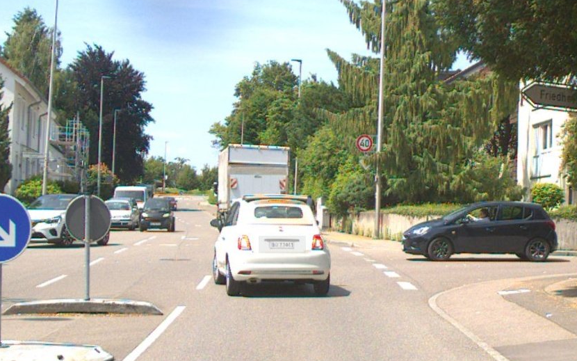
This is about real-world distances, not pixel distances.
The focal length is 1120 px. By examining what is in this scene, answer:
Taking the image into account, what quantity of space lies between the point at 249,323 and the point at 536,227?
15.9m

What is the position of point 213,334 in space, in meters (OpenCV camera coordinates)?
(-0.84, 1.64, 12.61)

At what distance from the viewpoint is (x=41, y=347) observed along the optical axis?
34.0 feet

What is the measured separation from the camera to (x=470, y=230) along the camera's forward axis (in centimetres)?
2816

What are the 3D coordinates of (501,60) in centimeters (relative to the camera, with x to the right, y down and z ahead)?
(305, -165, 1593)

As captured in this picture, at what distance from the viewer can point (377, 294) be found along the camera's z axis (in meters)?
18.1

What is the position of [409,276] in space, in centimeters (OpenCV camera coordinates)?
(241, 183, 2224)

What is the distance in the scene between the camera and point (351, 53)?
1824 inches

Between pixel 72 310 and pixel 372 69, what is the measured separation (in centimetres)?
3261

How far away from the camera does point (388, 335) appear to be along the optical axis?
12.6 meters

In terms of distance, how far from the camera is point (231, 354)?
11147 millimetres

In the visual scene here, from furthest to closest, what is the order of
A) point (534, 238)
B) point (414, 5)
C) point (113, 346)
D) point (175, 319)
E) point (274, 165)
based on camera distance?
point (274, 165)
point (414, 5)
point (534, 238)
point (175, 319)
point (113, 346)

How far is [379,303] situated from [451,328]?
3305 mm

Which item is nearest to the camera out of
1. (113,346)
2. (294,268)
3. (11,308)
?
(113,346)

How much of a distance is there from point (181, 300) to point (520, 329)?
5942 mm

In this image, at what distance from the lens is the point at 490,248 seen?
28211 millimetres

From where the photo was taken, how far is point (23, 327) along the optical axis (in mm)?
13275

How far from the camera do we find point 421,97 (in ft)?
139

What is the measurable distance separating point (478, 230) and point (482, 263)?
1202 mm

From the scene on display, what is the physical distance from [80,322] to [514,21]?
667cm

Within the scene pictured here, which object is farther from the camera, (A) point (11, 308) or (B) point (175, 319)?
(A) point (11, 308)

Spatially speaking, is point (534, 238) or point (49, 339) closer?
point (49, 339)
